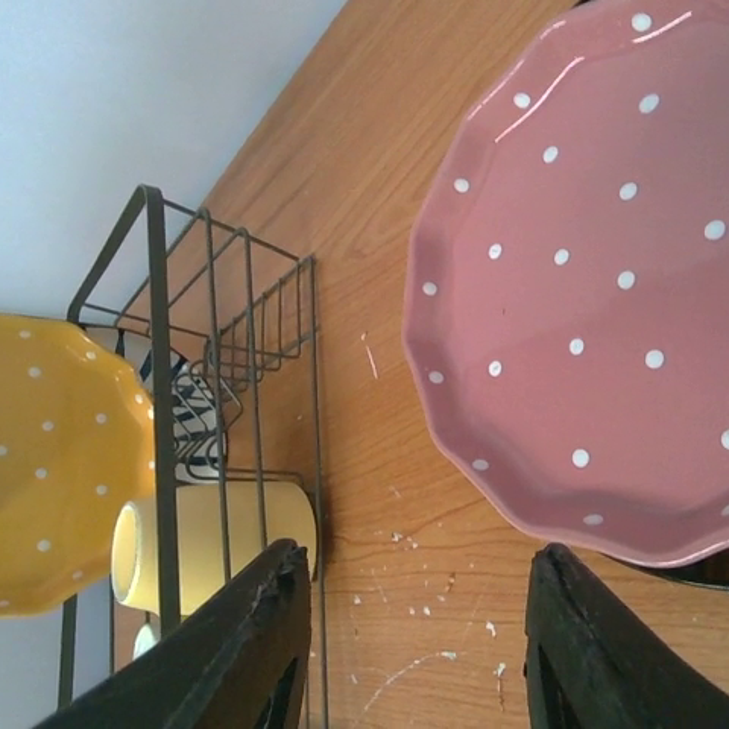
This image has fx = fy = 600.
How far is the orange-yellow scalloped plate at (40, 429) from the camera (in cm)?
39.7
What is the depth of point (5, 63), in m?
0.46
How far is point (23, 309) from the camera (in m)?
0.83
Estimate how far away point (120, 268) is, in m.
0.77
